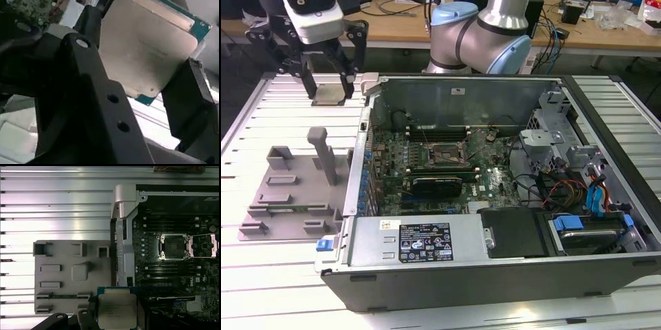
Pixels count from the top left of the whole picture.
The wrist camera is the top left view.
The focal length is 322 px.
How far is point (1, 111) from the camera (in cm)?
27.7
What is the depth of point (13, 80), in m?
0.102
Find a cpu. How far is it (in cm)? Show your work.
Location: (144, 44)
Opposite edges: (101, 22), (180, 64)
Span in the image = sqrt((180 - 101)**2 + (64 - 22)**2) = 89 px
True span ~ 4.1 cm
Distance = focal length * true span / span in the image = 322 * 4.1 / 89 = 14.8 cm
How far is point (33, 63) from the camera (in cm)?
10.3
